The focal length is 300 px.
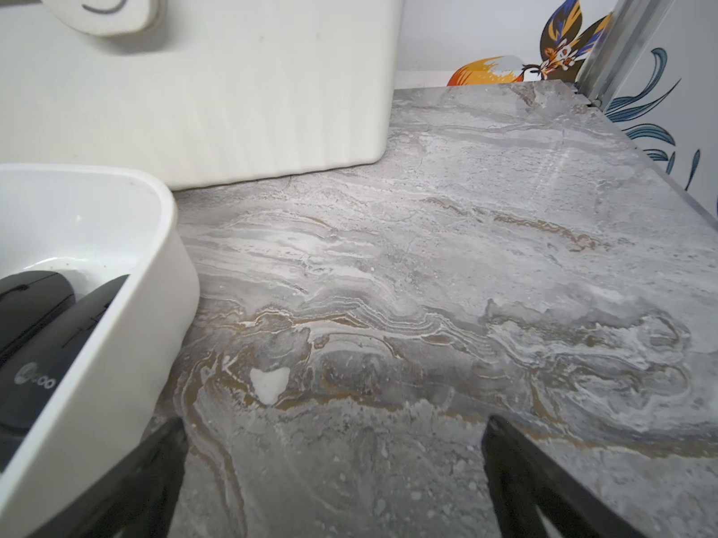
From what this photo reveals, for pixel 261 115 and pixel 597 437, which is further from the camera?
pixel 261 115

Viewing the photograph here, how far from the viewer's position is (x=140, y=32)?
0.15 meters

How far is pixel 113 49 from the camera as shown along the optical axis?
0.15 metres

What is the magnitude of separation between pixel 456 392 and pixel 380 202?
13.8 cm

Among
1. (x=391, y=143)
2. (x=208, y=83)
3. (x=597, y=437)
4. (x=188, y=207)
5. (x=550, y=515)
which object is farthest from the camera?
(x=391, y=143)

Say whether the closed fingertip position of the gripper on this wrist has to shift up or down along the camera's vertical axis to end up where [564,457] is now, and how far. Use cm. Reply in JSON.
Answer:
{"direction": "down", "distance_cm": 2.8}

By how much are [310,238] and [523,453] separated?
16.6 centimetres

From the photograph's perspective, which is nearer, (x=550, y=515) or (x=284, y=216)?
(x=550, y=515)

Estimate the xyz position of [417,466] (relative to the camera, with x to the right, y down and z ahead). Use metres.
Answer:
(0.025, 0.081, 0.136)

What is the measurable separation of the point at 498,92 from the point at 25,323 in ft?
1.46

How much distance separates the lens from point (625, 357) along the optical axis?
0.17 m

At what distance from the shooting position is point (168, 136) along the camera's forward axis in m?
0.20

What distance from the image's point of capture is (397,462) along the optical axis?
137 mm

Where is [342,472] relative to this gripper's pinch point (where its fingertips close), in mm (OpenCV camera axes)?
(-2, 35, 38)

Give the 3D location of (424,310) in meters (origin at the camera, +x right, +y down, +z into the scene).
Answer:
(0.038, 0.023, 0.182)

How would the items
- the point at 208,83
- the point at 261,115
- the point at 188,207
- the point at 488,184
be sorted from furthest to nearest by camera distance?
the point at 488,184, the point at 188,207, the point at 261,115, the point at 208,83

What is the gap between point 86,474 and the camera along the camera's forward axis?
9.2 centimetres

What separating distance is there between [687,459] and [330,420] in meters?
0.16

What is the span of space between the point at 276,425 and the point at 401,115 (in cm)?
29.5

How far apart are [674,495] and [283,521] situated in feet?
0.53

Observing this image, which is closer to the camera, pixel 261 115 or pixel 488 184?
pixel 261 115

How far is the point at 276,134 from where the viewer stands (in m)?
0.22

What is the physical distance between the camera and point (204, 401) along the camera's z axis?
14.7 centimetres

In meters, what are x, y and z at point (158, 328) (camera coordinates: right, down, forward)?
(-0.088, 0.024, 0.127)

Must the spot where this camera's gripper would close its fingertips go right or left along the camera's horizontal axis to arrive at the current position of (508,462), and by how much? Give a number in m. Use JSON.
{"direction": "right", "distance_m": 0.046}

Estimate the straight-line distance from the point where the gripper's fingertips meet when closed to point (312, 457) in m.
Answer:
0.05

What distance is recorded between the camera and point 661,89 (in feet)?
1.05
